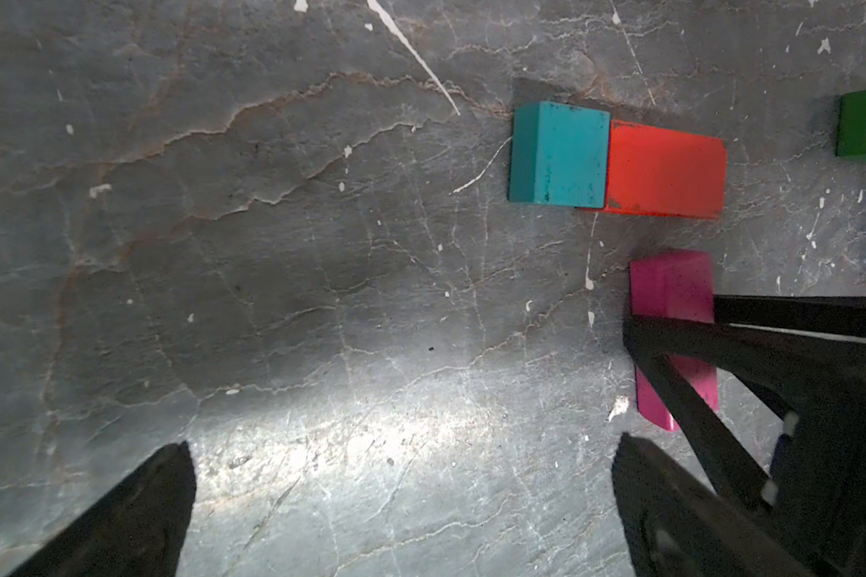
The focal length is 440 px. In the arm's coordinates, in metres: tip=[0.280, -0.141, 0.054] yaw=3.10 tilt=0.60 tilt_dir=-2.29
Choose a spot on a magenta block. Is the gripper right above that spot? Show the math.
Magenta block: pixel (669, 289)
Going straight down, the gripper lands at: (350, 399)
Error right in the picture ≈ 0.119 m
Error up in the picture ≈ 0.026 m
Picture right, in the arm's axes = (cos(yaw), sin(yaw)) = (cos(3.10), sin(3.10)) = (-0.999, 0.042)
Picture up, in the arm's axes = (-sin(yaw), cos(yaw)) = (-0.042, -0.999)
Move = error right × picture right + error up × picture up = 0.119 × (-0.999, 0.042) + 0.026 × (-0.042, -0.999) = (-0.120, -0.021) m
Target = tip + move = (0.280, -0.141) + (-0.120, -0.021) = (0.160, -0.162) m
Length of the move = √((-0.120)² + (-0.021)²) = 0.122 m
Lined up (within 0.02 m)? 0.122 ≥ 0.02, so no
